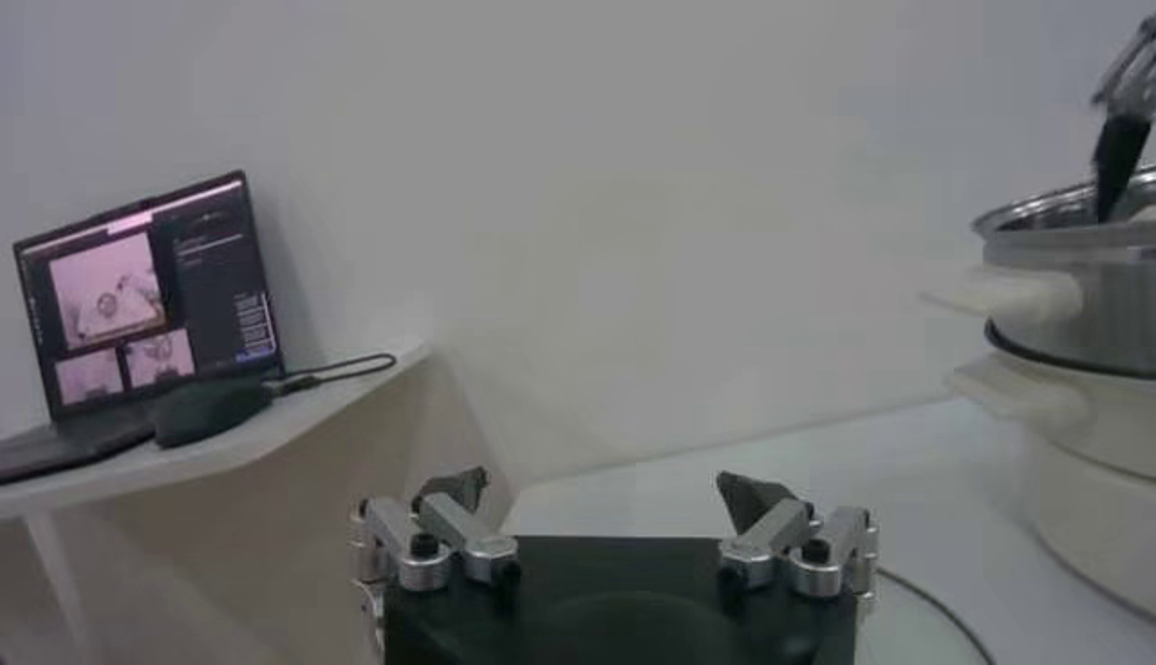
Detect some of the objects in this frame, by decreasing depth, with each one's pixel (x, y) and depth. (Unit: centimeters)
black laptop: [129, 306], 74.9 cm
black computer mouse: [199, 411], 45.2 cm
metal steamer basket: [1068, 290], 28.4 cm

